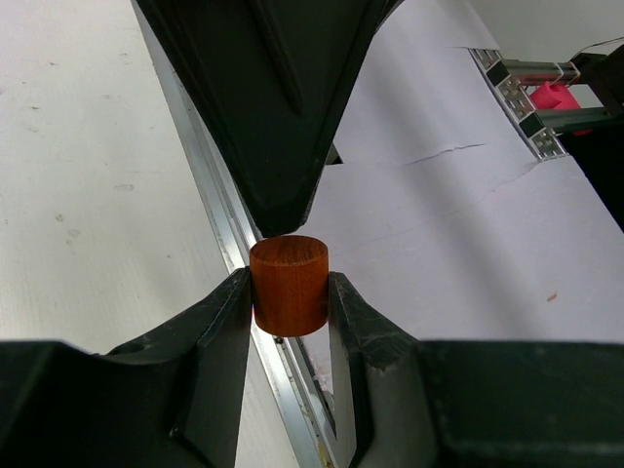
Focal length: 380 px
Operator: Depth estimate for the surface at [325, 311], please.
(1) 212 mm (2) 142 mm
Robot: 2
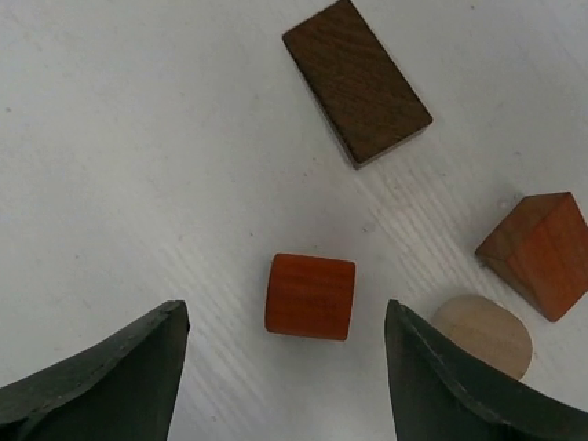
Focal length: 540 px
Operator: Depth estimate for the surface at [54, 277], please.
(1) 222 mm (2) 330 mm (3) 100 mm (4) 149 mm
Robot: 1
